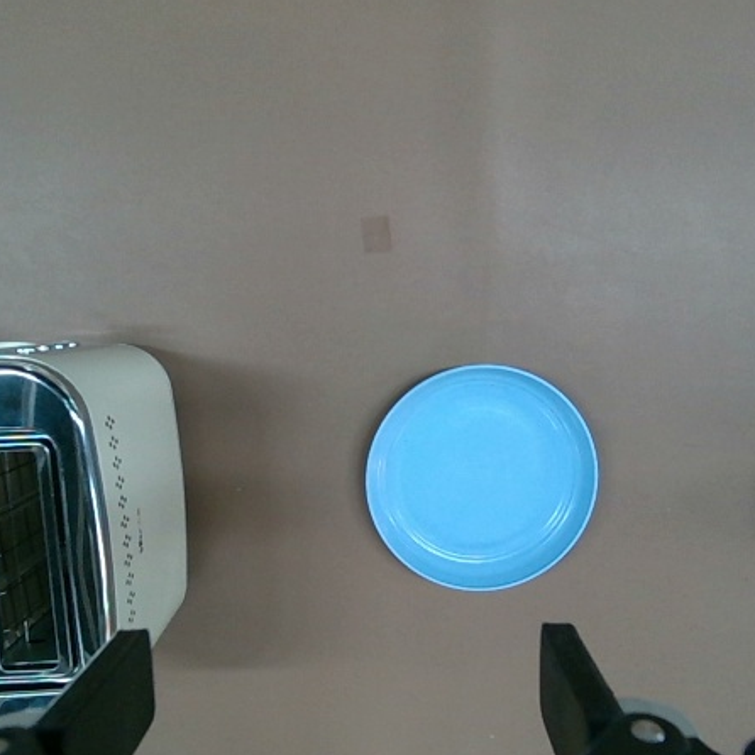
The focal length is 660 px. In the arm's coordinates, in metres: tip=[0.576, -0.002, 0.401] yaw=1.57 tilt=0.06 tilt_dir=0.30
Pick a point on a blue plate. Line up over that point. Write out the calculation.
Blue plate: at (483, 461)
Going straight down, the gripper lands at: (372, 396)
Error right in the picture ≈ 0.094 m
Error up in the picture ≈ -0.058 m
Picture right, in the arm's axes = (cos(yaw), sin(yaw)) = (cos(1.57), sin(1.57)) = (0.001, 1.000)
Picture up, in the arm's axes = (-sin(yaw), cos(yaw)) = (-1.000, 0.001)
Move = error right * picture right + error up * picture up = 0.094 * (0.001, 1.000) + (-0.058) * (-1.000, 0.001) = (0.058, 0.094) m
Goal = tip + move = (0.576, -0.002) + (0.058, 0.094) = (0.634, 0.092) m
Distance to move = sqrt(0.058^2 + 0.094^2) = 0.110 m
Lined up already (within 0.02 m)? 0.110 >= 0.02, so no
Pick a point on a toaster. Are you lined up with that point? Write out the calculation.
Toaster: at (51, 437)
Going straight down, the gripper lands at: (372, 396)
Error right in the picture ≈ -0.186 m
Error up in the picture ≈ 0.009 m (measured in the arm's xy plane; from this camera angle, the point appears below the landing spot)
Picture right, in the arm's axes = (cos(yaw), sin(yaw)) = (cos(1.57), sin(1.57)) = (0.001, 1.000)
Picture up, in the arm's axes = (-sin(yaw), cos(yaw)) = (-1.000, 0.001)
Move = error right * picture right + error up * picture up = -0.186 * (0.001, 1.000) + 0.009 * (-1.000, 0.001) = (-0.009, -0.186) m
Goal = tip + move = (0.576, -0.002) + (-0.009, -0.186) = (0.567, -0.188) m
Distance to move = sqrt((-0.009)^2 + (-0.186)^2) = 0.186 m
Lined up (within 0.02 m)? 0.186 >= 0.02, so no
